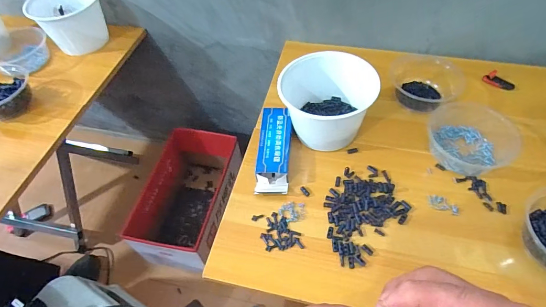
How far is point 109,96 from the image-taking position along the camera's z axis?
1.152m

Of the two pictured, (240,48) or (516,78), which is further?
(240,48)

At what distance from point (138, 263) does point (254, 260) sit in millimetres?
730

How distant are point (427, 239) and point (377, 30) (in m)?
0.476

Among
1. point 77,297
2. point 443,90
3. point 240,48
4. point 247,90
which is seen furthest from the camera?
point 247,90

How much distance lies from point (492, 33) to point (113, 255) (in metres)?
1.191

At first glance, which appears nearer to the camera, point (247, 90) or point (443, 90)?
point (443, 90)

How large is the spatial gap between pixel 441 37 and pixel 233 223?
1.937 feet

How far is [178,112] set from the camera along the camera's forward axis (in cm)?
120.2

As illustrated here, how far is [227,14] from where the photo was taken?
771mm

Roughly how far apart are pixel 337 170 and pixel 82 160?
1.082 meters

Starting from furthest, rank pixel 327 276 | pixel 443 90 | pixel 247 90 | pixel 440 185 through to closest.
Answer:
1. pixel 247 90
2. pixel 443 90
3. pixel 440 185
4. pixel 327 276

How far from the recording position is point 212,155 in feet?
3.884

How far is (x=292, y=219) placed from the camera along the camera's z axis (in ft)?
1.745

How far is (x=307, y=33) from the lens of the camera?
0.789 metres

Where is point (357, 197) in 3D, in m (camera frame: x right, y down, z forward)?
(0.140, 0.072, 0.541)

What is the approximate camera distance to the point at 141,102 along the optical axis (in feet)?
3.881

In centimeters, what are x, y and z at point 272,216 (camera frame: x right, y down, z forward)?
(-0.1, 10.3, 53.6)

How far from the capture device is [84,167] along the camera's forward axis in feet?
4.079

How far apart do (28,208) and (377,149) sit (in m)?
1.167

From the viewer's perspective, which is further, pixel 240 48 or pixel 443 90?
pixel 240 48

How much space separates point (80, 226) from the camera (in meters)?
1.043

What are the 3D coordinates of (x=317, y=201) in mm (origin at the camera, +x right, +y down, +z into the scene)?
(73, 80, 545)
